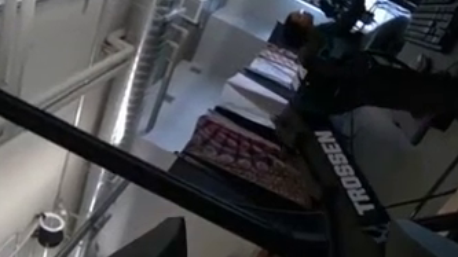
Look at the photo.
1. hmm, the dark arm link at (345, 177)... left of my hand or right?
Right.
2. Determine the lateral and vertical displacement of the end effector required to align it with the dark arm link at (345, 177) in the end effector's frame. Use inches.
Right by 3in, then down by 4in.
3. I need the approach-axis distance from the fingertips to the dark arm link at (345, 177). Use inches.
11in.
